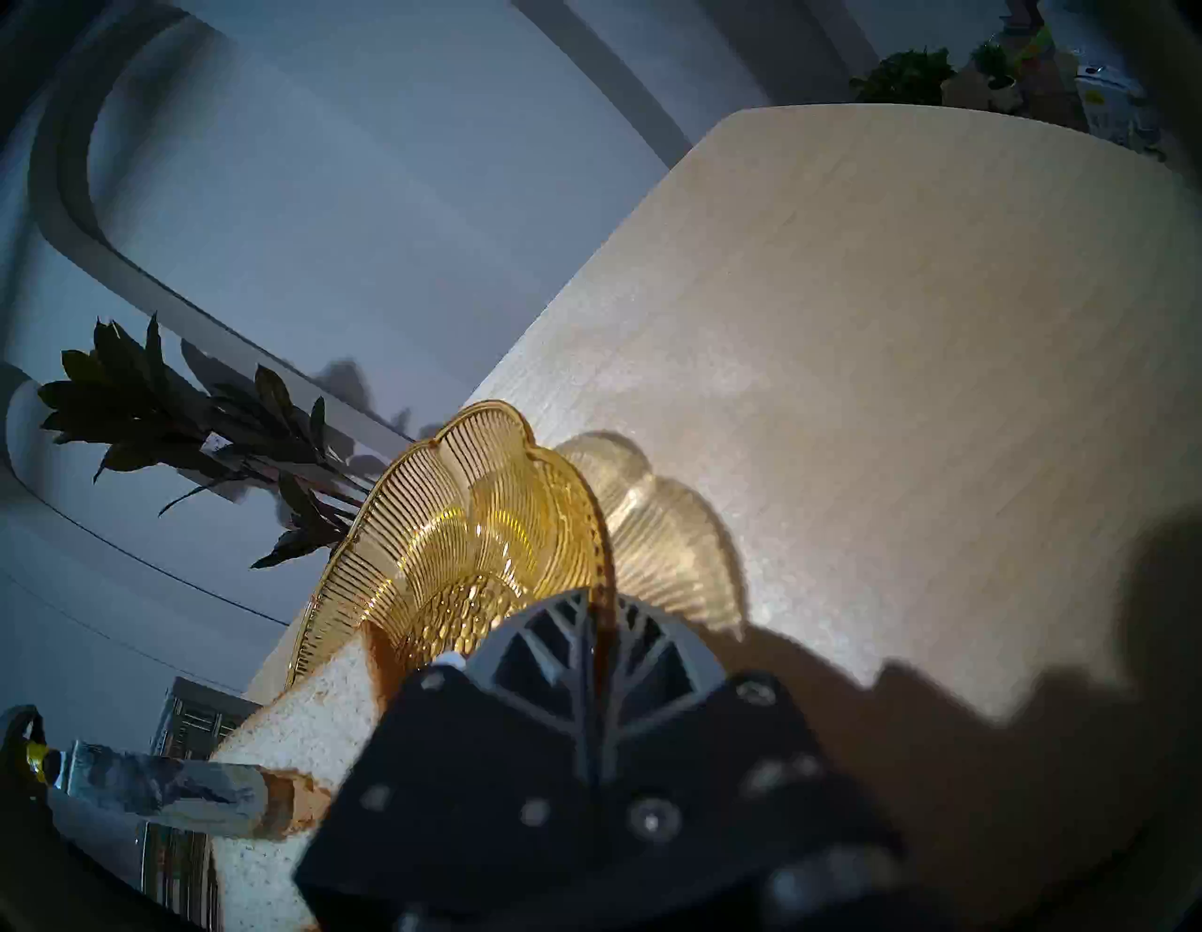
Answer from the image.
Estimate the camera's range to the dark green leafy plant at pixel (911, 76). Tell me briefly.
The camera is 932 mm from the dark green leafy plant at pixel (911, 76).
